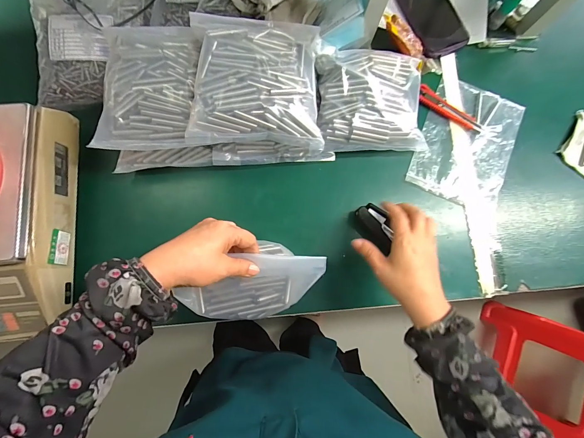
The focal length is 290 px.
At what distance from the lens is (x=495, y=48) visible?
0.519 meters

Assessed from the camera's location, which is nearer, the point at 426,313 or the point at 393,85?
the point at 426,313

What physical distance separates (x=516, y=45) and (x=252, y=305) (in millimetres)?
643

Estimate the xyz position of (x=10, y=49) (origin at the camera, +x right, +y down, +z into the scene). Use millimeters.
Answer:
(-563, -339, 581)

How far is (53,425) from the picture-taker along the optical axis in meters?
0.207

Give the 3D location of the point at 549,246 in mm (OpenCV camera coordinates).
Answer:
(403, 43, 454)

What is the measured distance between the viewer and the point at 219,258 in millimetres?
275

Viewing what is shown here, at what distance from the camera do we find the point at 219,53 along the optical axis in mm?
394

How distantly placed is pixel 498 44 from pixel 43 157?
748mm

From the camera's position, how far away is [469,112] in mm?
488

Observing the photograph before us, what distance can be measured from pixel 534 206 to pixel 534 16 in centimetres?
32.0

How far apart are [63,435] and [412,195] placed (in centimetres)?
48.5

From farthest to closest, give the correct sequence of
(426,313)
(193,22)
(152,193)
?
1. (152,193)
2. (193,22)
3. (426,313)

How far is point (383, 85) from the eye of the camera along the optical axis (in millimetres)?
428

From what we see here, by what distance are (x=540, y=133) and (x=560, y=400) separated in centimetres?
122.4

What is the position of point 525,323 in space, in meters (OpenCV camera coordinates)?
(0.791, 0.354, 0.984)

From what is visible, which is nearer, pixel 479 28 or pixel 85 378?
pixel 85 378

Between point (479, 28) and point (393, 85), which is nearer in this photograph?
point (393, 85)

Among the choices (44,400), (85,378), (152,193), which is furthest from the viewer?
(152,193)

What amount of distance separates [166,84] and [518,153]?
1.836 feet

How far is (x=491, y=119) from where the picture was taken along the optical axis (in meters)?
0.484

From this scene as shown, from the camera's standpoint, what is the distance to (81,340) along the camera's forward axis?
0.217 meters

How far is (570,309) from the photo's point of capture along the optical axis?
120.1 cm
